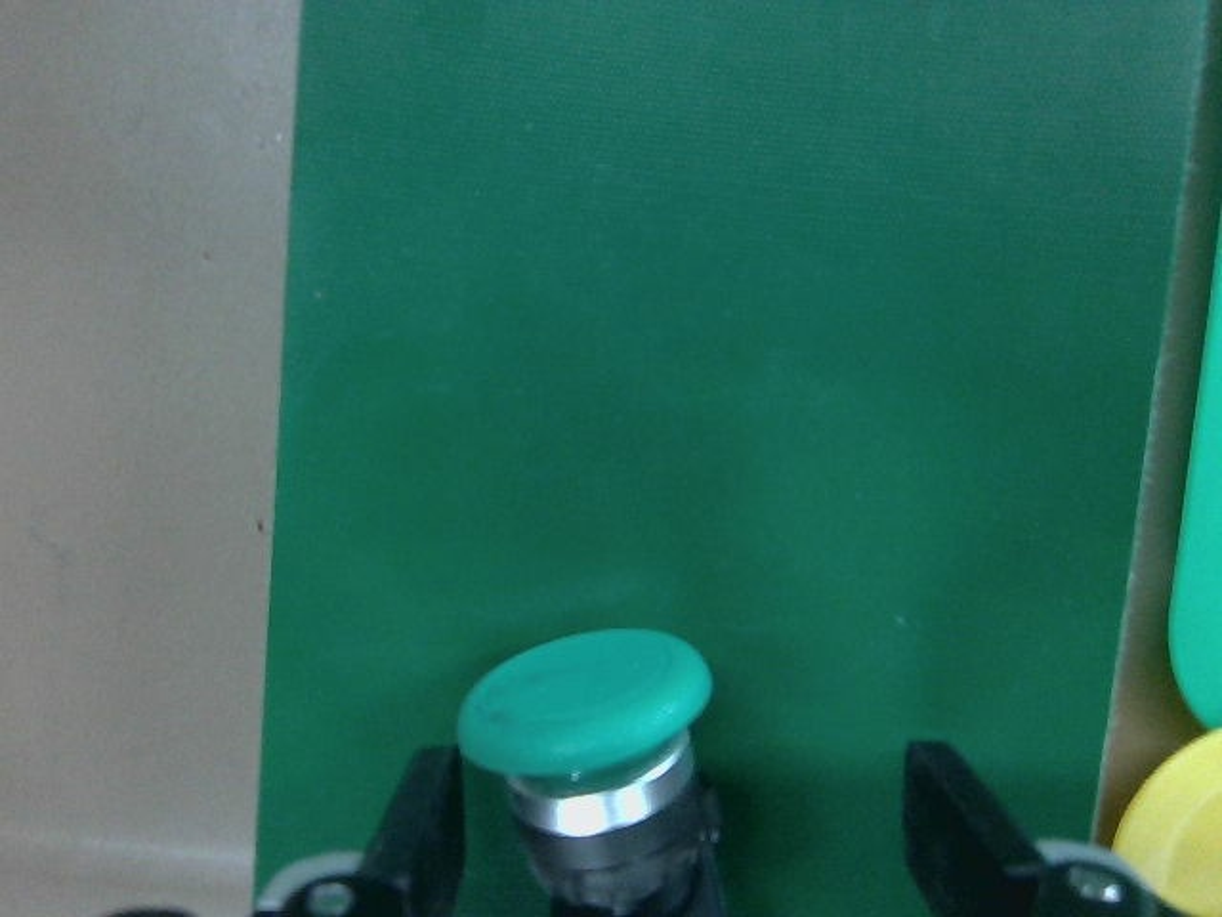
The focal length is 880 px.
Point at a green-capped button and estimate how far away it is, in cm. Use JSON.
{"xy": [587, 702], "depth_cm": 13.9}
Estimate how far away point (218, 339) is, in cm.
21.7
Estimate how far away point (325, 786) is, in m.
0.152
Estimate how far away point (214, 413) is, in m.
0.219
